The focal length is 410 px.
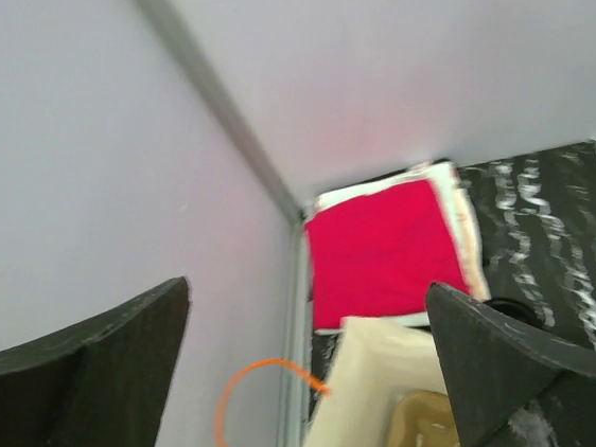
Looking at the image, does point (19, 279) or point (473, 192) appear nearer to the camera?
point (19, 279)

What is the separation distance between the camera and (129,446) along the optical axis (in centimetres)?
10.2

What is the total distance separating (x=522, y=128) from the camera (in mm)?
657

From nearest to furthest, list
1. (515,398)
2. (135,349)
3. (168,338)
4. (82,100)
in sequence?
(515,398) < (135,349) < (168,338) < (82,100)

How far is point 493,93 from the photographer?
60.8 centimetres

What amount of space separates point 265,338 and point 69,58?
0.45m

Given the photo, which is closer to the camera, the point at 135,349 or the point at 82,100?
the point at 135,349

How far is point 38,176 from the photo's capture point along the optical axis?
347mm

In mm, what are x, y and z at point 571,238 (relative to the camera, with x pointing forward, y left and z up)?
(584, -399, -22)

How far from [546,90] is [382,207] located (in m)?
0.30

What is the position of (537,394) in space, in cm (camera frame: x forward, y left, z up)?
(7.5, -4.6, -3.3)

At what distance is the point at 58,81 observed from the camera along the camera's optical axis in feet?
1.26

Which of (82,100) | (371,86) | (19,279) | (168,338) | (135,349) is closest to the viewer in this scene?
(135,349)

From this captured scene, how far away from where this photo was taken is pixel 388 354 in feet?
1.32

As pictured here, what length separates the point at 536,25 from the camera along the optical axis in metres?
0.53

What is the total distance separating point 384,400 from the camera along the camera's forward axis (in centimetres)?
51.1

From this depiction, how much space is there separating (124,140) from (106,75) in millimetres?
68

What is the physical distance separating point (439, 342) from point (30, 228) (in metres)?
0.33

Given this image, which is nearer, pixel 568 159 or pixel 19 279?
pixel 19 279

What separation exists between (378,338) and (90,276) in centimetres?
26.6

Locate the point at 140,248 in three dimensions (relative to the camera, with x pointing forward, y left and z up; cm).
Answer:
(43.9, 16.5, -2.6)

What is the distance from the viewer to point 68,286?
0.35 metres

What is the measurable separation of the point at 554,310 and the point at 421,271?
18.2 cm
